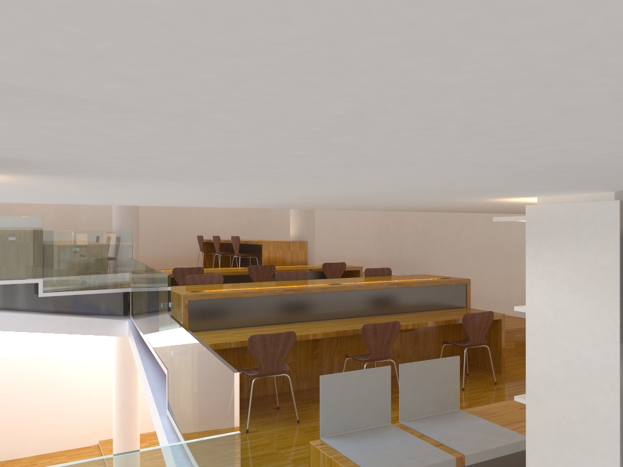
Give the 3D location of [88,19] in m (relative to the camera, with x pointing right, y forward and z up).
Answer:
(-0.13, 0.32, 0.13)

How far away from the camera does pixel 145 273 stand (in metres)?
5.79

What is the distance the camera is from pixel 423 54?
1.24 feet

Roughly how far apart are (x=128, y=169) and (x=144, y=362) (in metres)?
5.00

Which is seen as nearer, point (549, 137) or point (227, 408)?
point (549, 137)

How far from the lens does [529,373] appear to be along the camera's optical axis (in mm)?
1916

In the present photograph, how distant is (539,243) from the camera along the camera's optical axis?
6.16 ft

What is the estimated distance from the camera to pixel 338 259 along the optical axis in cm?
1115

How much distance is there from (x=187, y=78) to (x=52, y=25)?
125 mm

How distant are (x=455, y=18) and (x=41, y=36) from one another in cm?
26

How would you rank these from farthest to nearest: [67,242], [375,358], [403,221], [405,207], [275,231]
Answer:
[275,231] > [403,221] > [67,242] > [375,358] > [405,207]

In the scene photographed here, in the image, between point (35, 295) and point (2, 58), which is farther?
point (35, 295)

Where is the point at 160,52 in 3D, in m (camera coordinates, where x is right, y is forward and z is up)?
(-0.10, 0.37, 0.13)

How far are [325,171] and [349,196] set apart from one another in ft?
2.55

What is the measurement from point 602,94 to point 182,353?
3.62 m

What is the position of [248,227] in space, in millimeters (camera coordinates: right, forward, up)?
(-1397, 11973, 128)

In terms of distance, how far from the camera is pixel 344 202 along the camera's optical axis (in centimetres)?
220

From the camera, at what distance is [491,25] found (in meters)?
0.33

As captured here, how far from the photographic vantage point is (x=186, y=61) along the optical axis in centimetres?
39

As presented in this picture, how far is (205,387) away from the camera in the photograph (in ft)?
10.2

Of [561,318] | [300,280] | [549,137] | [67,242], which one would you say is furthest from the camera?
[67,242]

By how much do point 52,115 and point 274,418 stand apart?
3886 mm

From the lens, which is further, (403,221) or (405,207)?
(403,221)
